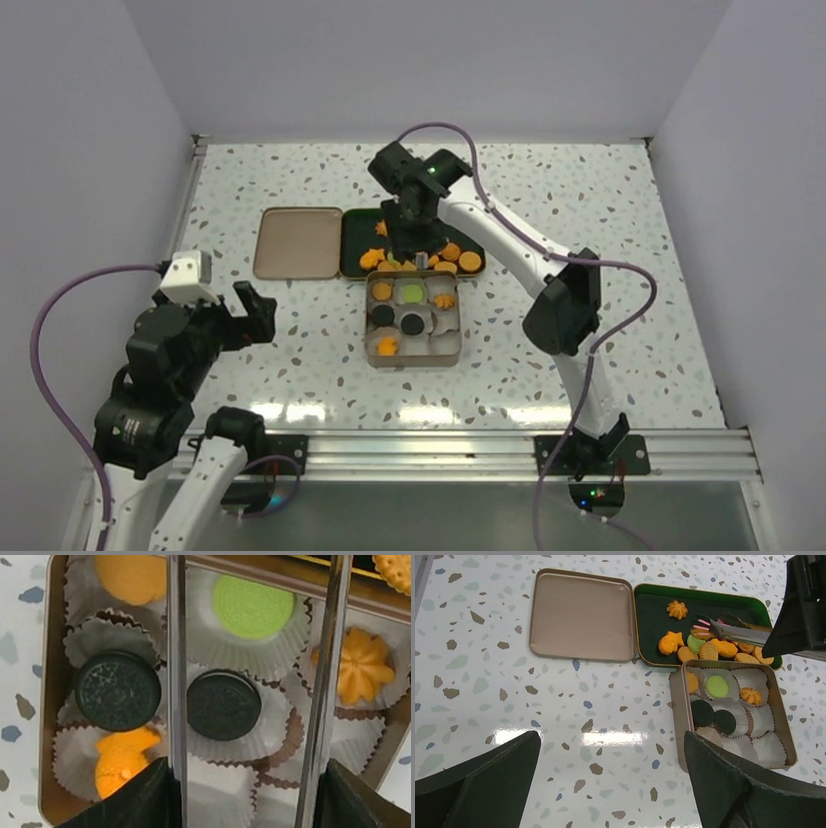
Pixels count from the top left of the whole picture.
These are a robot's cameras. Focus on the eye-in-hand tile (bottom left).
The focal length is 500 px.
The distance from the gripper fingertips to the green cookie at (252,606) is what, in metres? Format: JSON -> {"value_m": 0.136}
